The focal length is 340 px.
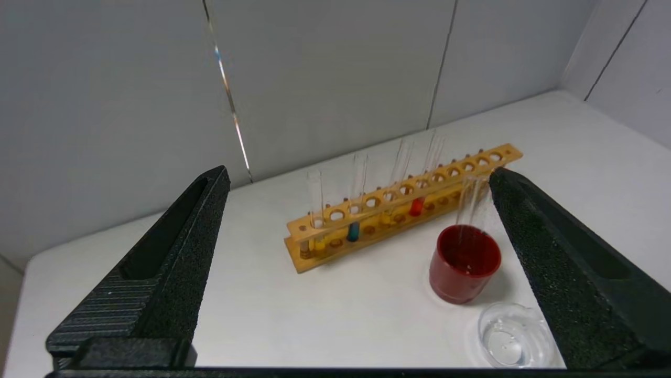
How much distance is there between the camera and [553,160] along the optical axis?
0.677 m

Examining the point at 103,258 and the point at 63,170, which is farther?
the point at 103,258

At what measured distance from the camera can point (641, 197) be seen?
0.606m

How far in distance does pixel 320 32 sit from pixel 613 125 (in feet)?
2.268

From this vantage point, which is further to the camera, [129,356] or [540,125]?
[540,125]

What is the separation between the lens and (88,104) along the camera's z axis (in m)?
0.450

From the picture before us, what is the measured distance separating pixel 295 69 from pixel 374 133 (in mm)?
236

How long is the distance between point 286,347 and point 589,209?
56.2 cm

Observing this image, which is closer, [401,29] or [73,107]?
[73,107]

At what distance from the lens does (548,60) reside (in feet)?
2.594

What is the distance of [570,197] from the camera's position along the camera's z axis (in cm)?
60.9

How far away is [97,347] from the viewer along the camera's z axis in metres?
0.061

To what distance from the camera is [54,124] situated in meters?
0.449

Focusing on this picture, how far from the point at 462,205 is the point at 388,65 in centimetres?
28.0

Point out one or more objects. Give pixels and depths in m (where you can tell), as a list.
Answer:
- container (511,342): 0.445 m
- dark-red cup (464,265)

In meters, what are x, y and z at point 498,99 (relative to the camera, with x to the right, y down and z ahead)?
(0.401, -0.209, 0.809)

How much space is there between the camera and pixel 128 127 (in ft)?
1.625

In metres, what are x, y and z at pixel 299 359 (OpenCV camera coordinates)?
(-0.043, 0.225, 0.437)
